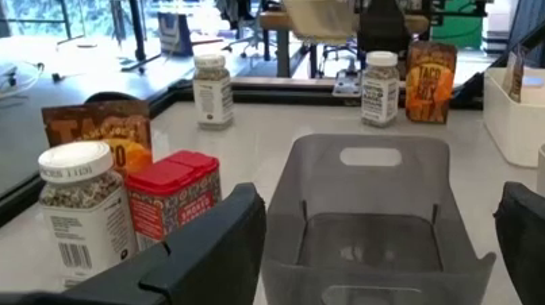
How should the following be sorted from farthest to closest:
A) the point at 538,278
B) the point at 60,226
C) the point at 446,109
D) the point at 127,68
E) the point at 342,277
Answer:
the point at 127,68 > the point at 446,109 > the point at 60,226 > the point at 342,277 > the point at 538,278

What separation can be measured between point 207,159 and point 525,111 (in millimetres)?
396

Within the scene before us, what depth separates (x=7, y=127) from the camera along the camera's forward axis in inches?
128.41

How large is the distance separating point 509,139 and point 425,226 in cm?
22.1

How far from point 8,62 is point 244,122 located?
400.1 cm

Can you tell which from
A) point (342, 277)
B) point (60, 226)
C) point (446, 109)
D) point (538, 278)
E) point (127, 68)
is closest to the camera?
point (538, 278)

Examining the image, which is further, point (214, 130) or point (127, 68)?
point (127, 68)

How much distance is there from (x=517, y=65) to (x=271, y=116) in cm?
41.5

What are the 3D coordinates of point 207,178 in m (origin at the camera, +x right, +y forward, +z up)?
(-0.054, 0.393, -0.022)

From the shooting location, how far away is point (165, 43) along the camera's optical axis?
3.737 m

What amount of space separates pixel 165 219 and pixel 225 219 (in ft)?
0.968

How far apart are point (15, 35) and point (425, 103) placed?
4.234 m

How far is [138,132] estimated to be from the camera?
1.428 ft

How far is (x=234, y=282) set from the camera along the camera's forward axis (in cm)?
8.6

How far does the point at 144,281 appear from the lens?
0.065 m

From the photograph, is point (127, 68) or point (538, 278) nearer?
point (538, 278)

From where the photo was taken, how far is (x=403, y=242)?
16.02 inches

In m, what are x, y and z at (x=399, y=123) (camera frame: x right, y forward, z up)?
(0.216, 0.723, 0.049)

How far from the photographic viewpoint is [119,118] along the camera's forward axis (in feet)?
1.413

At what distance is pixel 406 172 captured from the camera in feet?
1.397

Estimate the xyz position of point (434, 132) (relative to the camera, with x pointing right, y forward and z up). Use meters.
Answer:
(0.260, 0.675, 0.031)

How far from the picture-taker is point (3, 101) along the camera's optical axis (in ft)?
12.403
